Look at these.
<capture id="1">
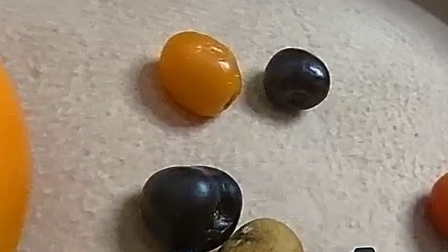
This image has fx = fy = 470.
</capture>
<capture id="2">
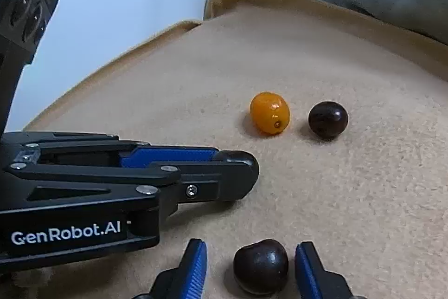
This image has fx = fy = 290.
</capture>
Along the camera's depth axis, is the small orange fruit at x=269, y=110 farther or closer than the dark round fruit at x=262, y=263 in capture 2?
farther
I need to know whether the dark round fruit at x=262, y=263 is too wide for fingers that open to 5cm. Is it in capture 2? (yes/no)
no
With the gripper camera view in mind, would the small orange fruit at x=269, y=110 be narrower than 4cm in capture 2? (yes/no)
yes
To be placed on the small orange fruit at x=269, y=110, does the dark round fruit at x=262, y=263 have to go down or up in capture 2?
up
